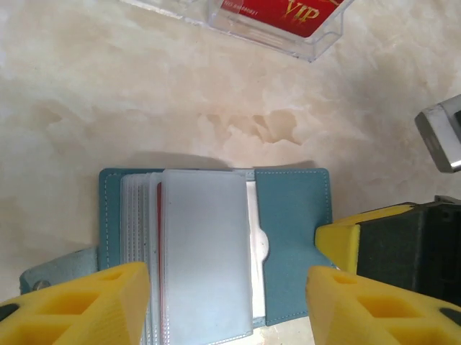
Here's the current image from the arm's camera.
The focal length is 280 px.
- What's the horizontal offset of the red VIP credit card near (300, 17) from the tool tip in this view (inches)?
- right: 2.1 inches
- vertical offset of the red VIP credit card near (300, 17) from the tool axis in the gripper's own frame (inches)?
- up: 3.4 inches
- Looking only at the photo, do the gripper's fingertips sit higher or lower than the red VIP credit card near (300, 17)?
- lower
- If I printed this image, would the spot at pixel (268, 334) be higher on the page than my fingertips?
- no
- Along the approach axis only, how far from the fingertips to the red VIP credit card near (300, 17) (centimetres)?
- about 17.6 centimetres
